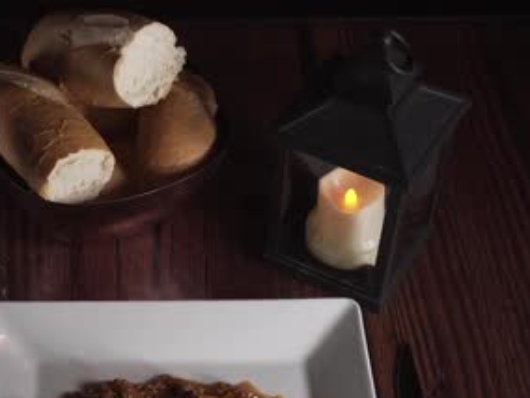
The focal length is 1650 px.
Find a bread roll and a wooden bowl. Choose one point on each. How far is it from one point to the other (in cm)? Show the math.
Bread roll: at (105, 56), depth ≈ 114.2 cm
Wooden bowl: at (118, 206), depth ≈ 111.5 cm
Offset across the image ≈ 10.6 cm
Depth offset = 114.2 − 111.5 = 2.7 cm
Straight-line distance = √(offset across the image² + depth offset²) = √(10.6² + 2.7²) = 10.9 cm
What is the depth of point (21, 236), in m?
1.18
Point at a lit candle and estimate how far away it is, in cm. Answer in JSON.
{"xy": [346, 219], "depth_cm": 110.8}
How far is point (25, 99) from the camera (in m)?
1.13
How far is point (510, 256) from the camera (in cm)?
116.5
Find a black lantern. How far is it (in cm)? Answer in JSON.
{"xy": [362, 174], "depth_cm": 103.6}
